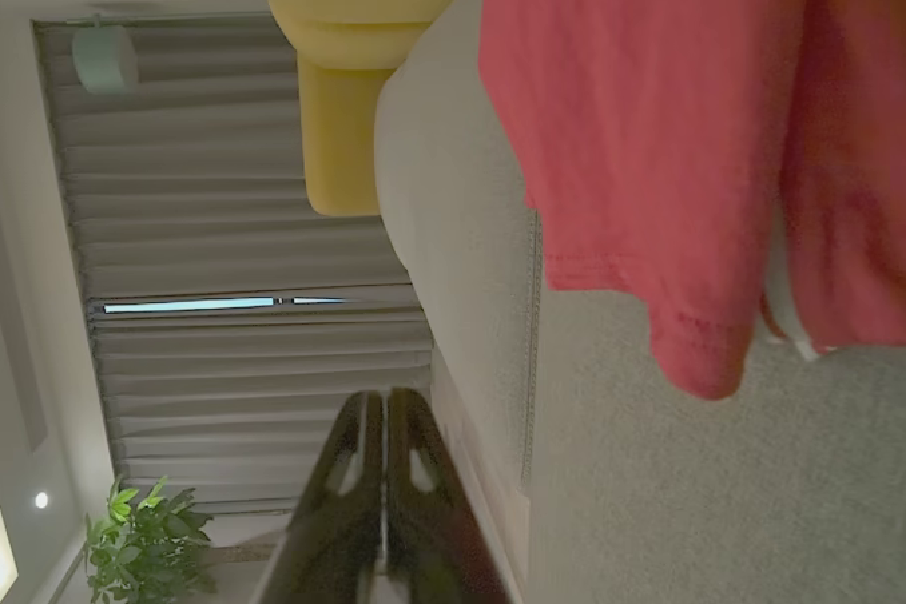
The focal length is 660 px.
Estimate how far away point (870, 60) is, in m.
0.116
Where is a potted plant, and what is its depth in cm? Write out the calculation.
Pixel: (147, 540)
Edges: (91, 597), (198, 512)
Size in the image = sqrt((198 - 91)^2 + (597 - 512)^2) = 137 px
Physical size ≈ 69.3 cm
Depth = focal length * physical size / size in the image = 660 * 69.3 / 137 = 333.9 cm
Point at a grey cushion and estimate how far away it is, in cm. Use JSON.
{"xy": [468, 253], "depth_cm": 68.8}
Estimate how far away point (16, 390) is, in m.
3.541
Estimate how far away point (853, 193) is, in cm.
12.4
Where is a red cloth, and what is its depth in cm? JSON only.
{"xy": [706, 55], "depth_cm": 13.4}
